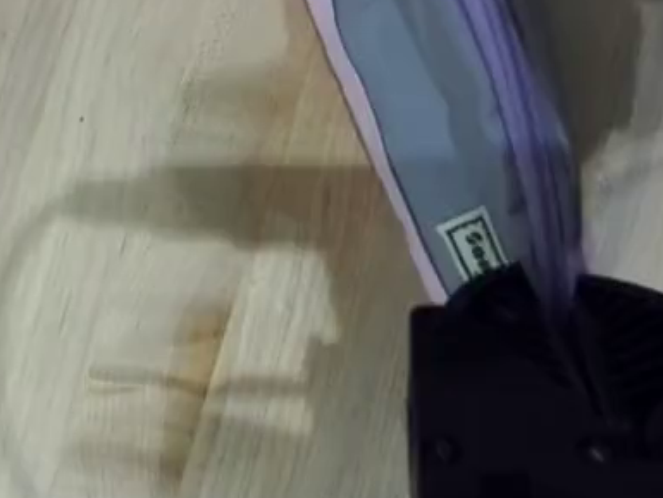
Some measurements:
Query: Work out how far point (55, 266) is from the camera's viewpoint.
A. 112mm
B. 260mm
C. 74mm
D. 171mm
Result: B. 260mm
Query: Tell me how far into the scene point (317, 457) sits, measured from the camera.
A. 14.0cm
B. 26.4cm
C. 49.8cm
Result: B. 26.4cm
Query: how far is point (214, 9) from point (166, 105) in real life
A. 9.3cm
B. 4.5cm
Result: B. 4.5cm
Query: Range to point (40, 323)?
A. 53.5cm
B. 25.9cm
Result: B. 25.9cm
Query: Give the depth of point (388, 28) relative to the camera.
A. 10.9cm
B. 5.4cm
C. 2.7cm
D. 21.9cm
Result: D. 21.9cm
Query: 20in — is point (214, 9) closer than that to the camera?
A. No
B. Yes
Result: B. Yes
